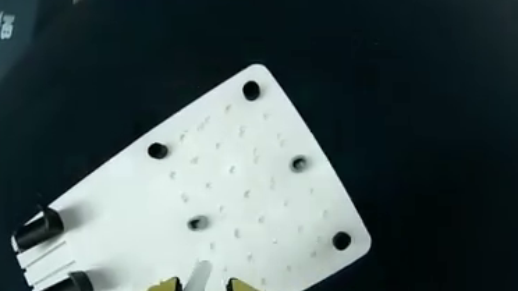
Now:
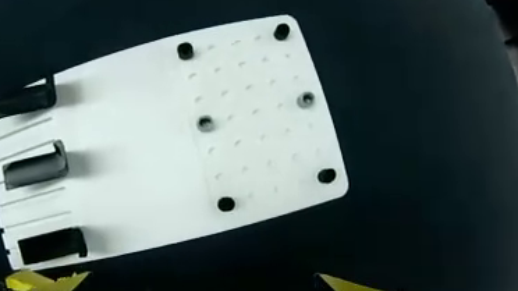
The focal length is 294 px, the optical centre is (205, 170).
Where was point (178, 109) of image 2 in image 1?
[169, 212]
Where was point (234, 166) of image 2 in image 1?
[239, 256]
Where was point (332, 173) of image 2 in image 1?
[346, 236]
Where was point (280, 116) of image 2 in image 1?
[274, 190]
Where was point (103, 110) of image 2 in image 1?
[104, 228]
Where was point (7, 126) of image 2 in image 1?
[33, 253]
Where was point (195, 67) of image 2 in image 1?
[173, 164]
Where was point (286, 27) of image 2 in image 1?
[253, 84]
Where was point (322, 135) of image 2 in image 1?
[326, 197]
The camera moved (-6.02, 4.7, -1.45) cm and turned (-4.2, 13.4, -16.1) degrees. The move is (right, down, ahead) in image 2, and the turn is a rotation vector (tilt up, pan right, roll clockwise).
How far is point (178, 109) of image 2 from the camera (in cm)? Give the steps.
In image 1: (169, 212)
Lens distortion: small
With the camera's turn undone = (169, 212) rotated by (4.2, -13.4, 16.1) degrees = (89, 170)
Shift in x = 89 - 178 = -89 px
Pixels from centre = 89 - 205 = -116 px
Depth = (focal length * move right - pixels from centre * move ahead) / shift = (294 * (-6.02) - (-116) * (-1.45)) / (-89) = (-1769.88 - 168.2) / (-89) = -1938.08 / (-89) = 21.8 cm
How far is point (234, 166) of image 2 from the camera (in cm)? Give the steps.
In image 1: (239, 256)
Lens distortion: small
With the camera's turn undone = (239, 256) rotated by (4.2, -13.4, 16.1) degrees = (149, 230)
Shift in x = 149 - 234 = -85 px
Pixels from centre = 149 - 205 = -56 px
Depth = (focal length * move right - pixels from centre * move ahead) / shift = (294 * (-6.02) - (-56) * (-1.45)) / (-85) = (-1769.88 - 81.2) / (-85) = -1851.08 / (-85) = 21.8 cm
